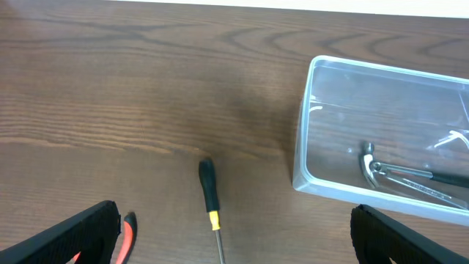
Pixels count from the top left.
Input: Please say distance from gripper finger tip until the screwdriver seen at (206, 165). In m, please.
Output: 0.263m
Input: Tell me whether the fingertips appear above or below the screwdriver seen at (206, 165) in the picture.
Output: below
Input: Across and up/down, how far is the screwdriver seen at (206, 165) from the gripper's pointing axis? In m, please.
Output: left 0.044m, down 0.127m
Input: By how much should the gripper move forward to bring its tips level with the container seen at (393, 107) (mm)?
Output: 314mm
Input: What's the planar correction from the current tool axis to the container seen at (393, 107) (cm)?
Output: right 27.1cm, down 6.8cm
